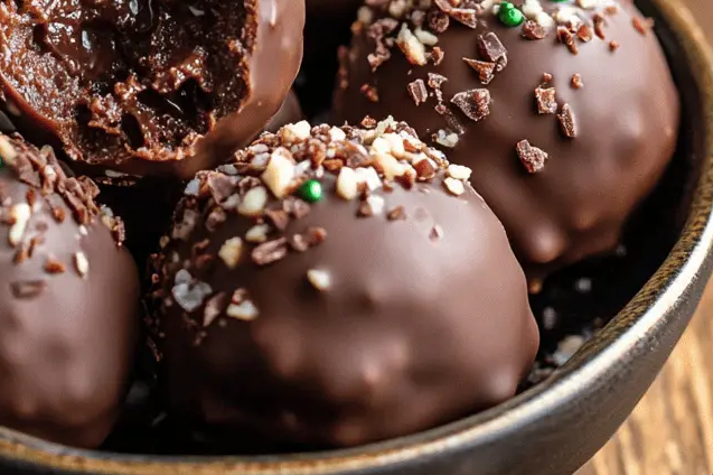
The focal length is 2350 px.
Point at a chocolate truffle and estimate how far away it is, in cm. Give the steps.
Position in the image: (338, 291)
Edges: (153, 291), (524, 288)
Span in the image = sqrt((524 - 153)^2 + (291 - 288)^2) = 371 px
Actual span: about 3.6 cm
Depth = focal length * actual span / span in the image = 2350 * 3.6 / 371 = 22.8 cm
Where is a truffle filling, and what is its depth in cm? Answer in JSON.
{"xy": [129, 19], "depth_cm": 24.0}
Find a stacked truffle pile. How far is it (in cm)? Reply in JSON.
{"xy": [180, 99], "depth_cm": 23.9}
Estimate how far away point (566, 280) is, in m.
0.263
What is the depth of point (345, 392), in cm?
22.1
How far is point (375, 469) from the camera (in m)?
0.214
